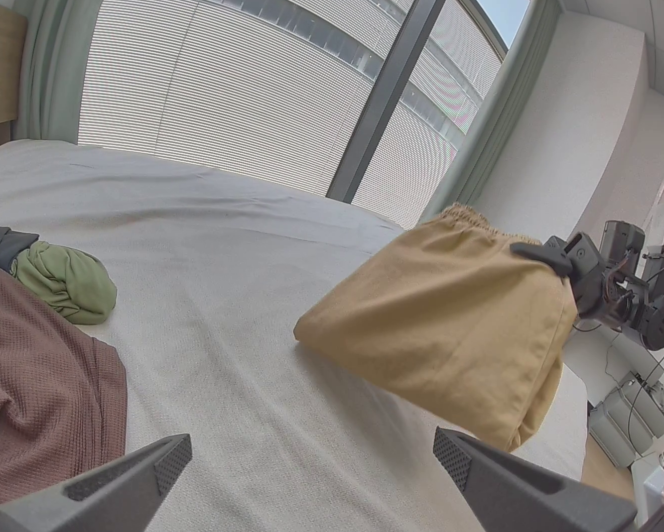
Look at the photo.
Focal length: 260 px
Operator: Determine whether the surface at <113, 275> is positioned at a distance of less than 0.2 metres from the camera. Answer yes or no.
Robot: no
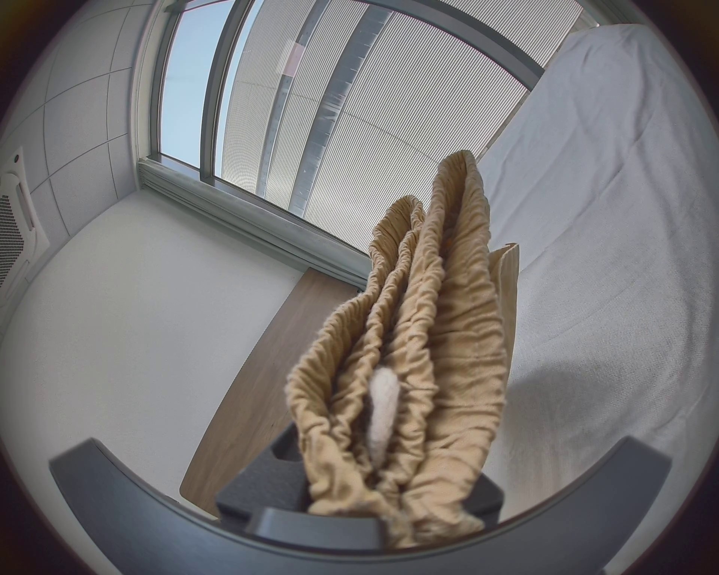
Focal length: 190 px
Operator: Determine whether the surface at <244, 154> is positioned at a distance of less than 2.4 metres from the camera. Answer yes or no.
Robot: yes
